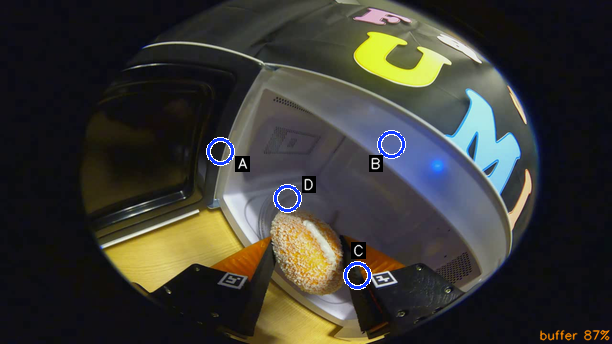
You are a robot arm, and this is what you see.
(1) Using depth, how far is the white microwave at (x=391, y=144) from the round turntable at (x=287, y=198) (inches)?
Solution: About 8.3 inches.
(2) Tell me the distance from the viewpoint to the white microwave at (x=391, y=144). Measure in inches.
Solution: About 2.6 inches.
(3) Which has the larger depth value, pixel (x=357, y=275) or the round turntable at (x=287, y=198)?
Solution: The round turntable at (x=287, y=198).
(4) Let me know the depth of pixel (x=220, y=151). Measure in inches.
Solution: About 6.0 inches.
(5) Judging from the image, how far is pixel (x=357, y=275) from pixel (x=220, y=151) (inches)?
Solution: About 7.3 inches.
